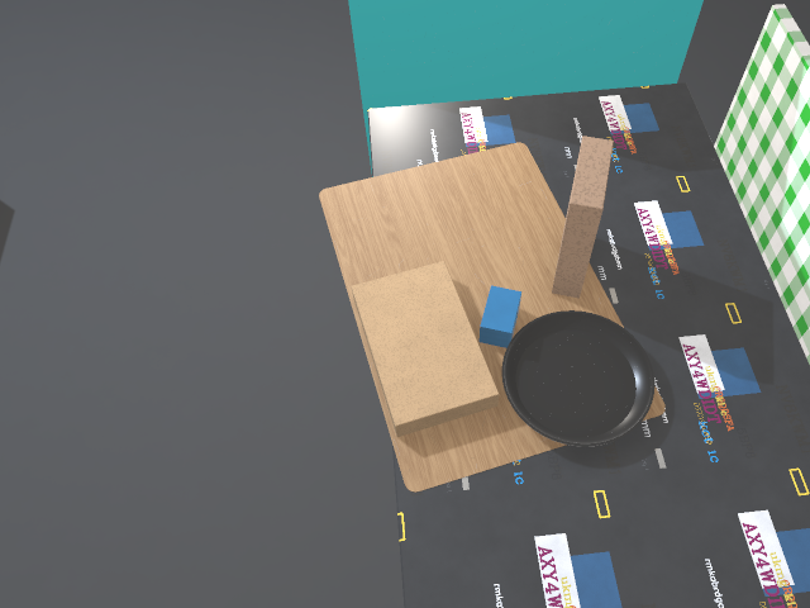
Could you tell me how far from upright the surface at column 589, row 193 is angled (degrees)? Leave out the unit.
90
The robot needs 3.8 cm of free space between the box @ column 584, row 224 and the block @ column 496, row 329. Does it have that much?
Yes
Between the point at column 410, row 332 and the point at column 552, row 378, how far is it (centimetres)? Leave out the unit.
19.6
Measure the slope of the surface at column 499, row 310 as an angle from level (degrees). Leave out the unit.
0
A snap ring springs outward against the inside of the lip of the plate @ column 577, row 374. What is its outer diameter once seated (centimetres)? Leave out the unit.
18.9
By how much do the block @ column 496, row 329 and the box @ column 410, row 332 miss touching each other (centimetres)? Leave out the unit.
0.9
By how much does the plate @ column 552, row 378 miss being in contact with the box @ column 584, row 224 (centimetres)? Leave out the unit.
3.6
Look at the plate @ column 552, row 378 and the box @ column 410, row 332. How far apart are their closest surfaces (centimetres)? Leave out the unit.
1.1
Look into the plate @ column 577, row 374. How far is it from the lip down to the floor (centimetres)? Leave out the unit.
1.8
